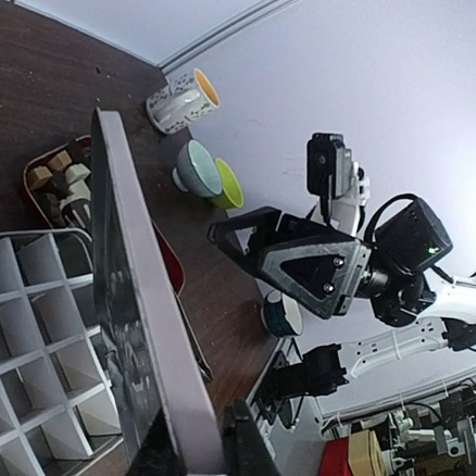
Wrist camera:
Because of the box at <366, 462>, which side of the frame is the safe lane, right or left?
left
Where should a robot be, left or right of the box at <366, 462>, to push it away from the side edge of the picture it's nearest?
right
